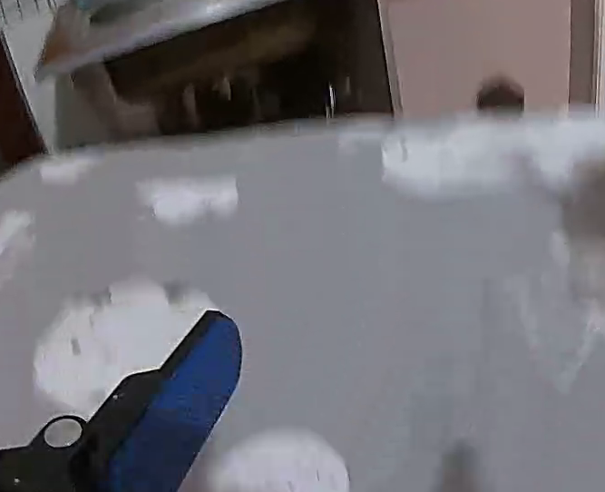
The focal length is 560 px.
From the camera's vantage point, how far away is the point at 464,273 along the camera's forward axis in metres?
0.282

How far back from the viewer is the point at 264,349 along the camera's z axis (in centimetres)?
27.9

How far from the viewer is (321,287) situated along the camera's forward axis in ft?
0.990

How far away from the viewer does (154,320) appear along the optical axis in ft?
1.017

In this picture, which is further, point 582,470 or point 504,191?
point 504,191

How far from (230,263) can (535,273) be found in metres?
0.172

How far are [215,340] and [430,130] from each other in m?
0.305

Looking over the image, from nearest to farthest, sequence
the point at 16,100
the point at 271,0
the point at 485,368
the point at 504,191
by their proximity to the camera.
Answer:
the point at 485,368 → the point at 504,191 → the point at 271,0 → the point at 16,100

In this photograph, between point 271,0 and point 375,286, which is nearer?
point 375,286

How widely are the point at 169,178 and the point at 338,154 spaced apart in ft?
0.433

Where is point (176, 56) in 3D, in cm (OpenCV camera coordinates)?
(-23.7, -32.0, 94.4)

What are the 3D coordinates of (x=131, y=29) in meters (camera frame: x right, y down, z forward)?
(-0.290, -0.325, 0.827)

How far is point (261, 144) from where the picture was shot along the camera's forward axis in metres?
0.424

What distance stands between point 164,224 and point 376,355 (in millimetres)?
182

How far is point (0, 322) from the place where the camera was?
33.2 centimetres

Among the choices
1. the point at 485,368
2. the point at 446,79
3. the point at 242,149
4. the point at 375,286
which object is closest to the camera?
the point at 485,368

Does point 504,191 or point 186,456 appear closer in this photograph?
point 186,456

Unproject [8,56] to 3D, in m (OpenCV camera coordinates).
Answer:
(-0.793, -0.429, 1.252)

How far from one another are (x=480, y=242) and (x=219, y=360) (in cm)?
21.8

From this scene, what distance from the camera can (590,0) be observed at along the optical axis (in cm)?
111.8

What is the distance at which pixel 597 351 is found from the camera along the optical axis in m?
0.225

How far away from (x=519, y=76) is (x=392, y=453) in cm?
120.4

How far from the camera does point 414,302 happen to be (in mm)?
277
